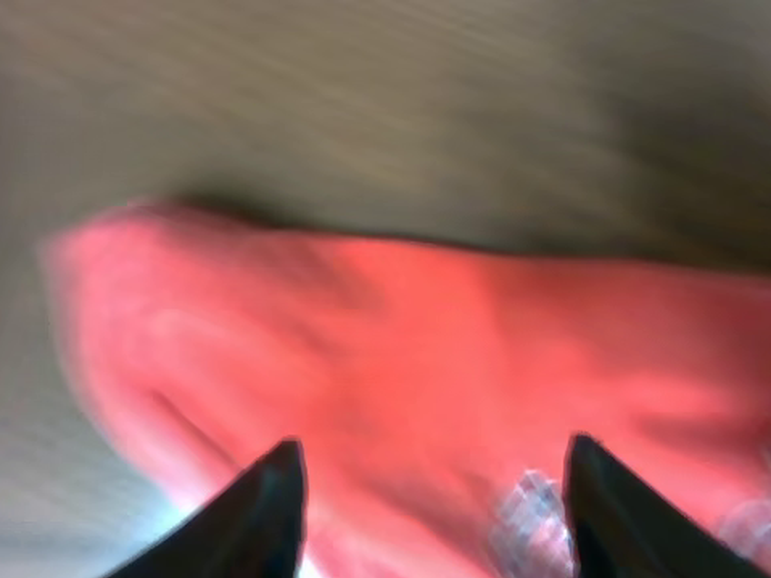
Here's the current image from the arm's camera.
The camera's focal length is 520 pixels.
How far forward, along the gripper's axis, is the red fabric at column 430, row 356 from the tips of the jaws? Around 12.0 cm to go.
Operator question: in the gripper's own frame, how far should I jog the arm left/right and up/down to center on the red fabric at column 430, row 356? You'd move 0.1 cm to the left and 4.9 cm down.
